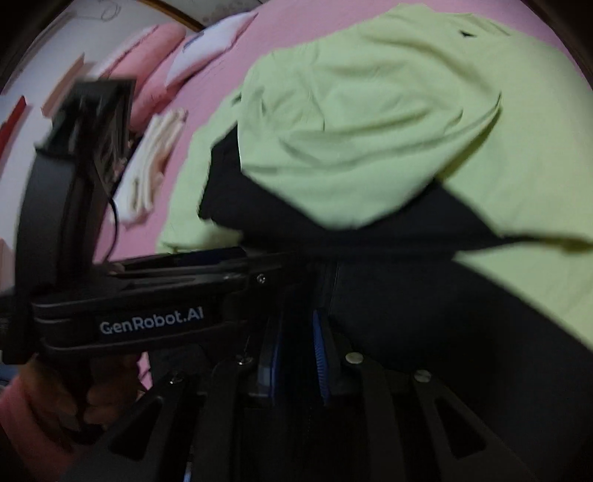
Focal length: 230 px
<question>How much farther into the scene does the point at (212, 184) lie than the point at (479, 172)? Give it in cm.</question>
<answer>12.3</answer>
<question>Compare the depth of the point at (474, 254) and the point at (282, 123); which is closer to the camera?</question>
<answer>point at (474, 254)</answer>
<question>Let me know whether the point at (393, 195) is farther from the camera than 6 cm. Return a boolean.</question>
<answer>True</answer>
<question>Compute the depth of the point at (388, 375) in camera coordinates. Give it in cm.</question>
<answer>7.0</answer>
